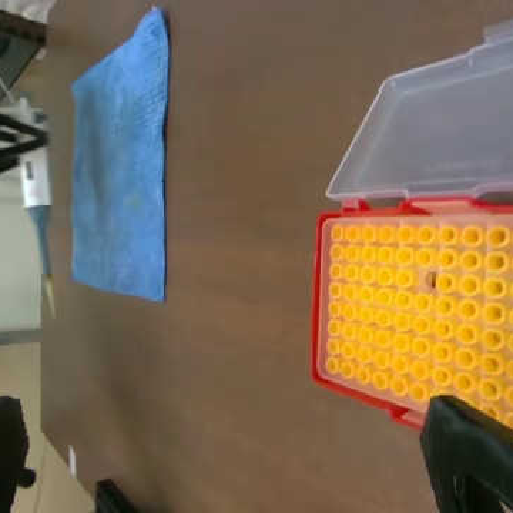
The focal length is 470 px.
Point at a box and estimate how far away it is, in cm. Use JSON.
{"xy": [482, 335], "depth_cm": 16.5}
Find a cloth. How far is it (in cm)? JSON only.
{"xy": [126, 157], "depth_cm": 55.9}
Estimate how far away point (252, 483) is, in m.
0.37
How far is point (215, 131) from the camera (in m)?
0.41
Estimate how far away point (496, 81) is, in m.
0.21
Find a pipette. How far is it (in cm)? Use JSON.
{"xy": [34, 193], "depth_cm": 55.6}
